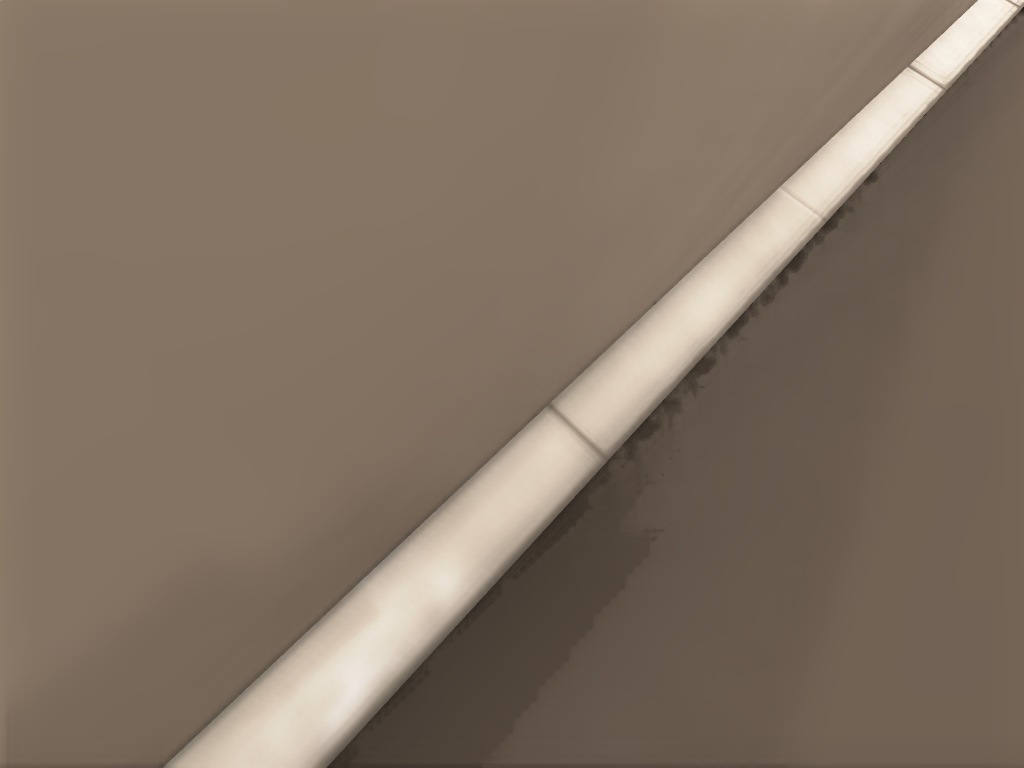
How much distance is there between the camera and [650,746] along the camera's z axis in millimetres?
49

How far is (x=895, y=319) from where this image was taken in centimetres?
9.3

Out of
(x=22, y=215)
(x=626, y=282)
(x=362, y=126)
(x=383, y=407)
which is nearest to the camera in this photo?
(x=22, y=215)

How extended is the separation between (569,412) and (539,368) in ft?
0.607

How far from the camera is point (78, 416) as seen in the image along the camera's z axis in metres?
0.068

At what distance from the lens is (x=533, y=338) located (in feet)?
0.769

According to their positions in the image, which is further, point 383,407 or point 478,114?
point 383,407

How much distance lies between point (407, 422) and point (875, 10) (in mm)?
364

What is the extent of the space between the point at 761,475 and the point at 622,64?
0.314ft

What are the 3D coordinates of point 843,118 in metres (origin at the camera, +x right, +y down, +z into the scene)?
(0.452, -0.362, 0.646)

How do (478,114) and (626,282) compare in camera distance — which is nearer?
(478,114)

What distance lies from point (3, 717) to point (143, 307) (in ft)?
0.413

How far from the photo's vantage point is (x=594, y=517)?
0.727 ft

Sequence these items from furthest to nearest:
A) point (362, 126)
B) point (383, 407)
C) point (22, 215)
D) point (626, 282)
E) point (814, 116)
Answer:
point (814, 116)
point (626, 282)
point (383, 407)
point (362, 126)
point (22, 215)

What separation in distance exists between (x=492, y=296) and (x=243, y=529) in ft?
0.336

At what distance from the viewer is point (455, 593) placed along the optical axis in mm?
395

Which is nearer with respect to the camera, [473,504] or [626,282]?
[626,282]

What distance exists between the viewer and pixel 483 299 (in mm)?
149

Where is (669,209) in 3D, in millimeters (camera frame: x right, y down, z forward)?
(84, -93, 254)

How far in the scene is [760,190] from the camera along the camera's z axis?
1.703 ft

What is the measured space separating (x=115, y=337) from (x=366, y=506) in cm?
17.7

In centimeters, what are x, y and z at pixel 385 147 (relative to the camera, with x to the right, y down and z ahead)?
(-2.0, -3.7, 7.4)

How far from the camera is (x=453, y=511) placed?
42.2 cm
